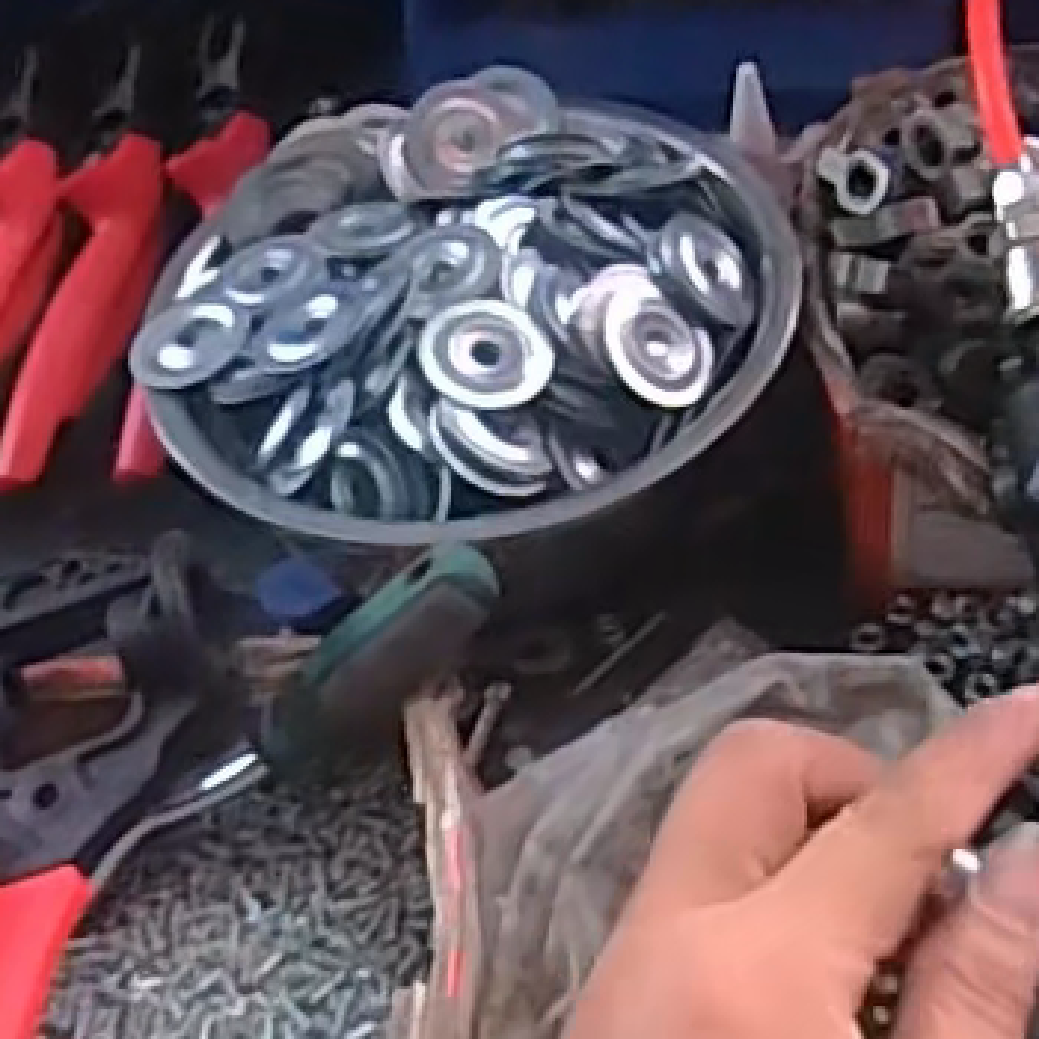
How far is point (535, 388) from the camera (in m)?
0.456
